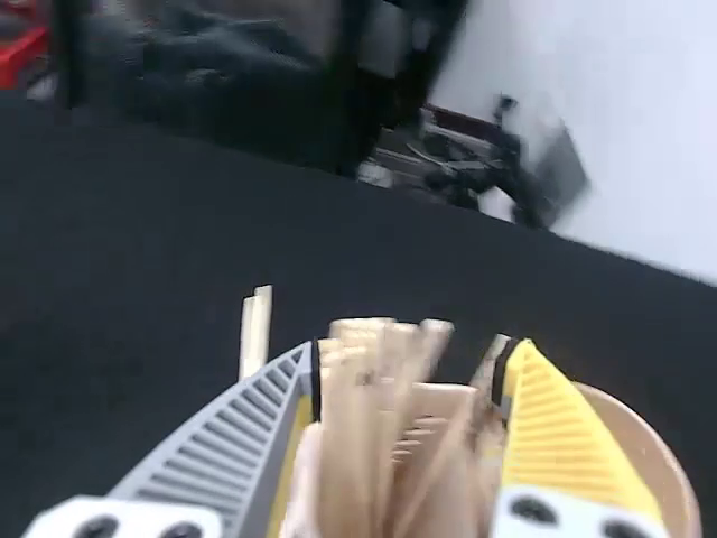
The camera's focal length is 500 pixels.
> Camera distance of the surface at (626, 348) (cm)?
roughly 48 centimeters
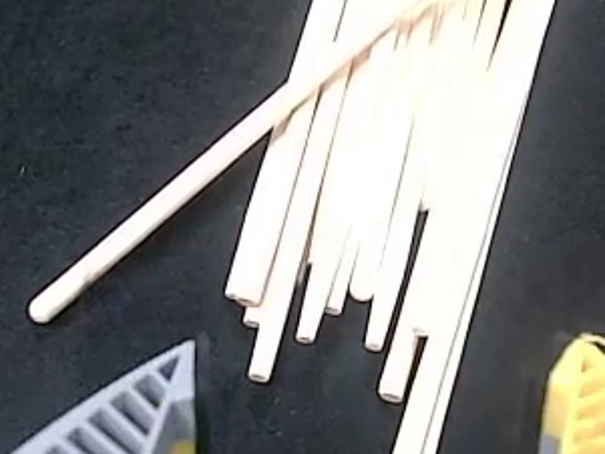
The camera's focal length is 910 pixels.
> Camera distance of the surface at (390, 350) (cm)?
roughly 20 centimeters
